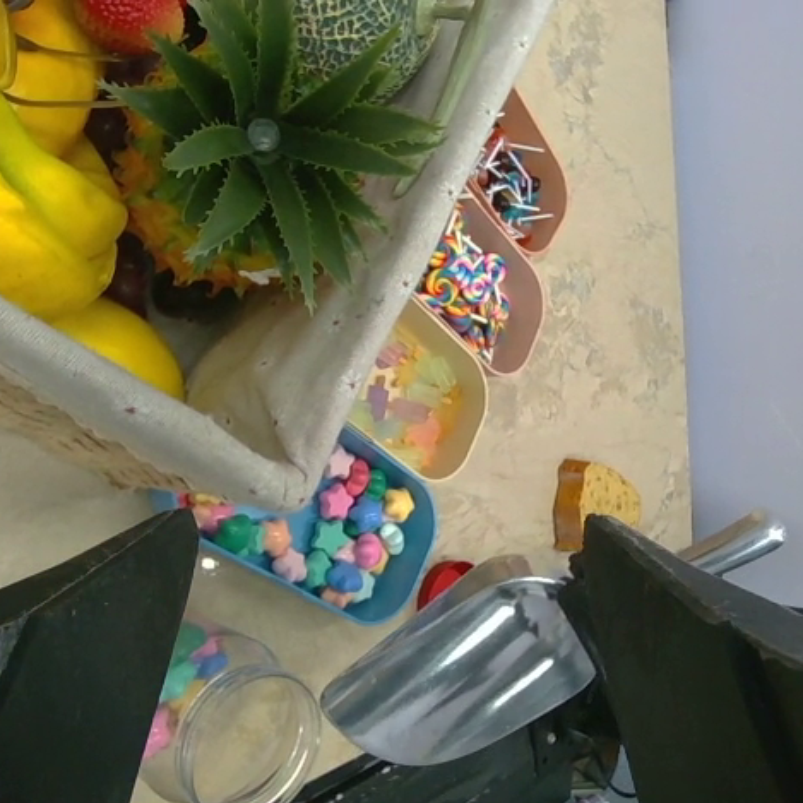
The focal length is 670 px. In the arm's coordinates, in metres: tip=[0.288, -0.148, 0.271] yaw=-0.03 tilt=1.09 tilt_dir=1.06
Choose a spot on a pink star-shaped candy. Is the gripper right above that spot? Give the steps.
Pink star-shaped candy: pixel (334, 500)
Spot straight below the gripper: (68, 485)
Gap right in the image ≈ 0.154 m
Gap up in the image ≈ -0.013 m
Image right, in the arm's axes = (cos(yaw), sin(yaw)) = (cos(-0.03), sin(-0.03)) = (1.000, -0.030)
Image up, in the arm's axes = (-sin(yaw), cos(yaw)) = (0.030, 1.000)
Move = gap right × image right + gap up × image up = 0.154 × (1.000, -0.030) + (-0.013) × (0.030, 1.000) = (0.154, -0.018) m
Goal = tip + move = (0.288, -0.148) + (0.154, -0.018) = (0.442, -0.166) m
Length of the move = √(0.154² + (-0.018)²) = 0.155 m
Lined up (within 0.02 m)? 0.155 ≥ 0.02, so no
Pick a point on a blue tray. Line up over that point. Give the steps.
Blue tray: pixel (396, 586)
Spot straight below the gripper: (68, 485)
Gap right in the image ≈ 0.199 m
Gap up in the image ≈ -0.073 m
Image right, in the arm's axes = (cos(yaw), sin(yaw)) = (cos(-0.03), sin(-0.03)) = (1.000, -0.030)
Image up, in the arm's axes = (-sin(yaw), cos(yaw)) = (0.030, 1.000)
Move = gap right × image right + gap up × image up = 0.199 × (1.000, -0.030) + (-0.073) × (0.030, 1.000) = (0.197, -0.079) m
Goal = tip + move = (0.288, -0.148) + (0.197, -0.079) = (0.485, -0.227) m
Length of the move = √(0.197² + (-0.079)²) = 0.212 m
Already lined up (within 0.02 m)? 0.212 ≥ 0.02, so no
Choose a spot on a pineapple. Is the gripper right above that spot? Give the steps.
Pineapple: pixel (247, 161)
Spot straight below the gripper: (68, 485)
Gap right in the image ≈ -0.003 m
Gap up in the image ≈ 0.103 m
Image right, in the arm's axes = (cos(yaw), sin(yaw)) = (cos(-0.03), sin(-0.03)) = (1.000, -0.030)
Image up, in the arm's axes = (-sin(yaw), cos(yaw)) = (0.030, 1.000)
Move = gap right × image right + gap up × image up = -0.003 × (1.000, -0.030) + 0.103 × (0.030, 1.000) = (0.000, 0.103) m
Goal = tip + move = (0.288, -0.148) + (0.000, 0.103) = (0.288, -0.045) m
Length of the move = √(0.000² + 0.103²) = 0.103 m
Lined up (within 0.02 m)? 0.103 ≥ 0.02, so no
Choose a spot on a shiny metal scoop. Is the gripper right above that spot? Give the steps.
Shiny metal scoop: pixel (490, 658)
Spot straight below the gripper: (68, 485)
Gap right in the image ≈ 0.089 m
Gap up in the image ≈ -0.058 m
Image right, in the arm's axes = (cos(yaw), sin(yaw)) = (cos(-0.03), sin(-0.03)) = (1.000, -0.030)
Image up, in the arm's axes = (-sin(yaw), cos(yaw)) = (0.030, 1.000)
Move = gap right × image right + gap up × image up = 0.089 × (1.000, -0.030) + (-0.058) × (0.030, 1.000) = (0.087, -0.061) m
Goal = tip + move = (0.288, -0.148) + (0.087, -0.061) = (0.375, -0.209) m
Length of the move = √(0.087² + (-0.061)²) = 0.106 m
Lined up (within 0.02 m)? 0.106 ≥ 0.02, so no
